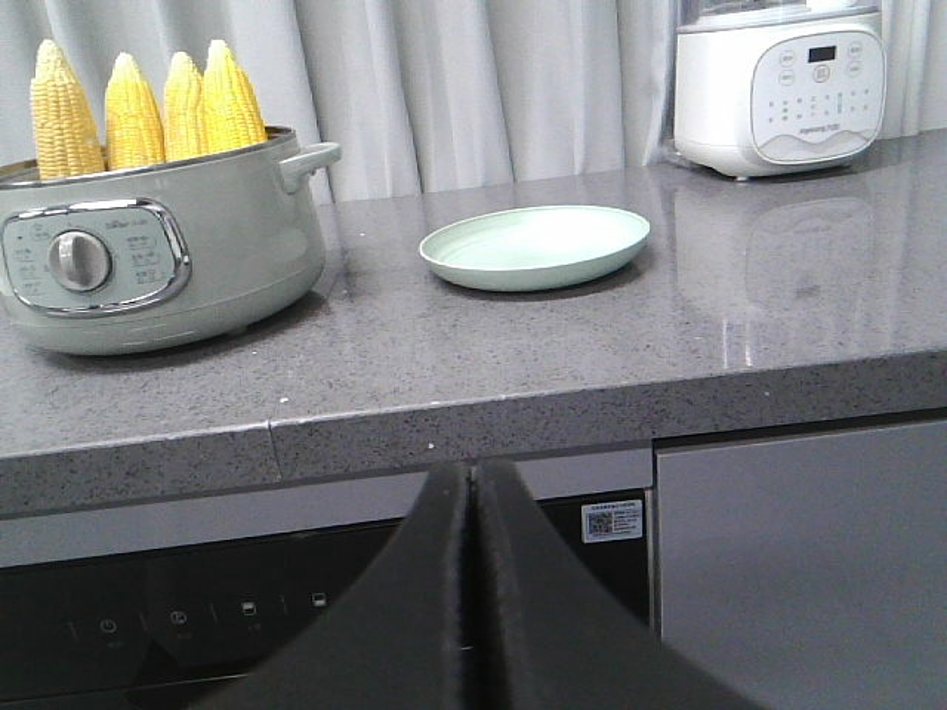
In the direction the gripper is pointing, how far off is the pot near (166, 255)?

About 38.0cm

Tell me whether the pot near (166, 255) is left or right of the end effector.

Left

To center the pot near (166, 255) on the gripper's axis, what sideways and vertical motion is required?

19.9cm left and 5.7cm down

